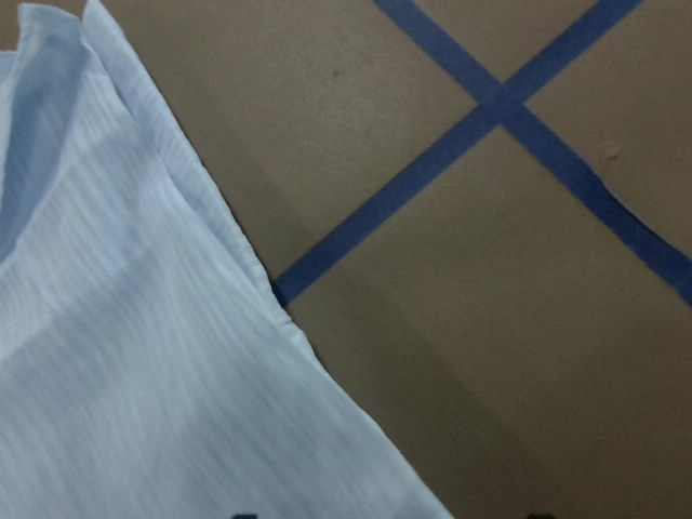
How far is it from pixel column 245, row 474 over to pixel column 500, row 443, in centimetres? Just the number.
8.2

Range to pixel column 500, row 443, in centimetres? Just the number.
15.2

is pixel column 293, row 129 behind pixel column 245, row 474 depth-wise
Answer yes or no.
yes

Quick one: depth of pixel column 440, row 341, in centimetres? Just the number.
16.2

